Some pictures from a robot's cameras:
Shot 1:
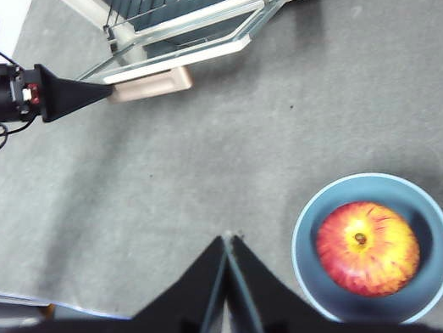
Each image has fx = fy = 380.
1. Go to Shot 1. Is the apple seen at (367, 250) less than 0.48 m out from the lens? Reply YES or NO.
YES
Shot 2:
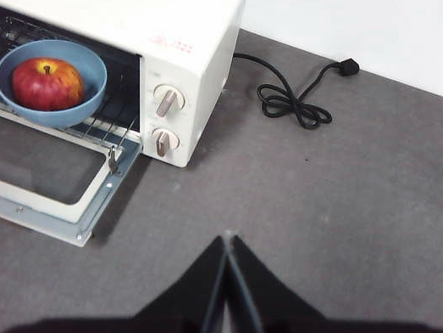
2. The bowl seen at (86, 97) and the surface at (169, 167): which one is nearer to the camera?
the bowl seen at (86, 97)
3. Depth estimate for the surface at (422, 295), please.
0.518 m
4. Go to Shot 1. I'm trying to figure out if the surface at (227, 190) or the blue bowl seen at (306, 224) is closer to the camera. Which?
the blue bowl seen at (306, 224)
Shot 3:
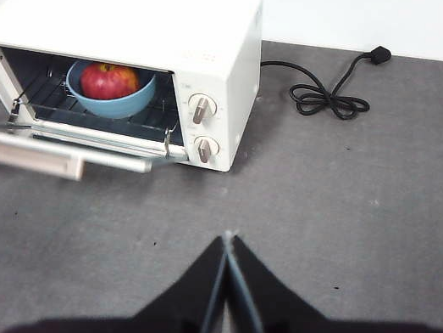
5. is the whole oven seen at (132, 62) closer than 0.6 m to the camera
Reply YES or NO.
YES
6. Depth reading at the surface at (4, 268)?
0.511 m
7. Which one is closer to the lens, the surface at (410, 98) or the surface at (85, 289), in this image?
the surface at (85, 289)
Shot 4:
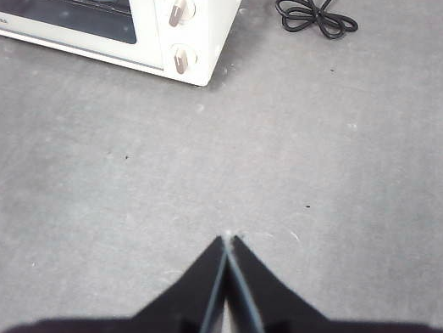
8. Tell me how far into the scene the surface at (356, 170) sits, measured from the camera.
0.517 m
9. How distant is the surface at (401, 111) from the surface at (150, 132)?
0.372 m
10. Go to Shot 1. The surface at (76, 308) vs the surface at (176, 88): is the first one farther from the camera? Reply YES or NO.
YES
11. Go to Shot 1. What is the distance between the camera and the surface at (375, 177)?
0.308 m
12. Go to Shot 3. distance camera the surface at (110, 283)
0.494 m
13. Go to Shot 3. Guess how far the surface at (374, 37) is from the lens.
0.773 m
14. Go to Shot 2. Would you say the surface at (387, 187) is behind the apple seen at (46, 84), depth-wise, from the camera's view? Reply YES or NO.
YES
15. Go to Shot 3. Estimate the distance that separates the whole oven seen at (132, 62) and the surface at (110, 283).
0.278 m
